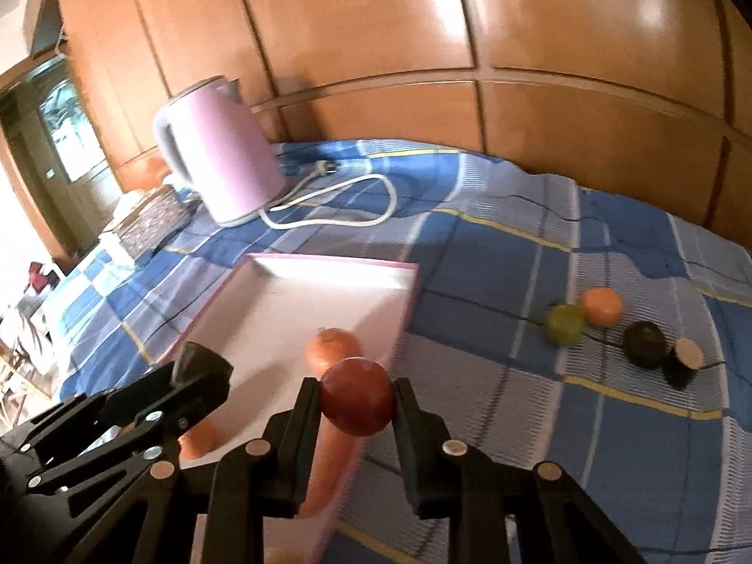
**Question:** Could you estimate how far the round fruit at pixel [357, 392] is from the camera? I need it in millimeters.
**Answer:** From the lens, the round fruit at pixel [357, 392] is about 104mm away.

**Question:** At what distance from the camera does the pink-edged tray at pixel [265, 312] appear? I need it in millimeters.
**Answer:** The pink-edged tray at pixel [265, 312] sits 301mm from the camera.

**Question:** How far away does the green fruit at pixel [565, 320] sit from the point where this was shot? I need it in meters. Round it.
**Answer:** Looking through the camera, the green fruit at pixel [565, 320] is about 0.20m away.

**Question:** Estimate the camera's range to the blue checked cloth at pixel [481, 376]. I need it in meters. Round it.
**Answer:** In this image, the depth of the blue checked cloth at pixel [481, 376] is roughly 0.21m.

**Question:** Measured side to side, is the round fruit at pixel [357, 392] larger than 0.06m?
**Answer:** nope

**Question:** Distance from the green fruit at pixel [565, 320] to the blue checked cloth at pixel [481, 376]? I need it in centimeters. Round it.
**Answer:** Going straight from the blue checked cloth at pixel [481, 376] to the green fruit at pixel [565, 320] covers 8cm.

